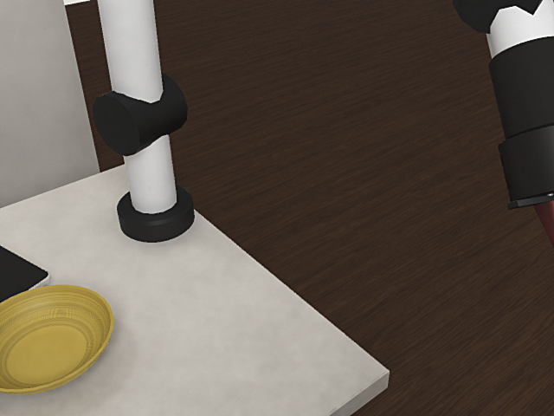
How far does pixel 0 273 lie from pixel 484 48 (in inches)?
149.87

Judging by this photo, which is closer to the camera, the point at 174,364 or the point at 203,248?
the point at 174,364

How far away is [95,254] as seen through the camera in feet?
2.510

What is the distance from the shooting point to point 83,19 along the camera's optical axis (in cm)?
456.4

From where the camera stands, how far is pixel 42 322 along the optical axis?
65.6cm

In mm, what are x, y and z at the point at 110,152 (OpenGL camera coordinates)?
(-797, 263, -2822)

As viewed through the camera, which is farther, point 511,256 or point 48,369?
point 511,256

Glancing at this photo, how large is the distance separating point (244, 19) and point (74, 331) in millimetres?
4176

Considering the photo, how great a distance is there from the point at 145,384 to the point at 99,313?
0.103m

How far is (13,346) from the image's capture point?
631 mm

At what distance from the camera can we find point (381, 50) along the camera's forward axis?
3921 mm

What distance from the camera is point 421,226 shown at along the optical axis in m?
2.307

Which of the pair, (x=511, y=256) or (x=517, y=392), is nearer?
(x=517, y=392)

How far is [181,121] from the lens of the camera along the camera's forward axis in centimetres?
74.2

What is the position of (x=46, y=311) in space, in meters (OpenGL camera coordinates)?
(-0.259, -0.116, -0.661)

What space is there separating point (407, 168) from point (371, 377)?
85.01 inches

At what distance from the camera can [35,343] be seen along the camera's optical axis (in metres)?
0.634
